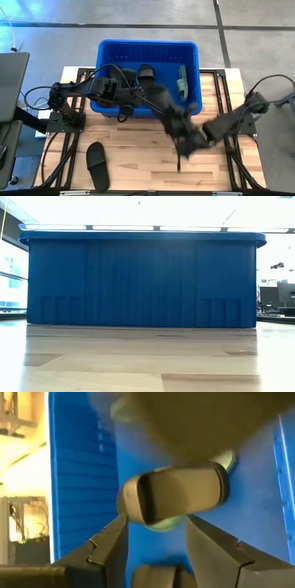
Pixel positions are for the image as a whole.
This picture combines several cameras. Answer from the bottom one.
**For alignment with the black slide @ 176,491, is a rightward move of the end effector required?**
Yes.

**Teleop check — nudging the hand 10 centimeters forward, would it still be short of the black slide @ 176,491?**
Yes.

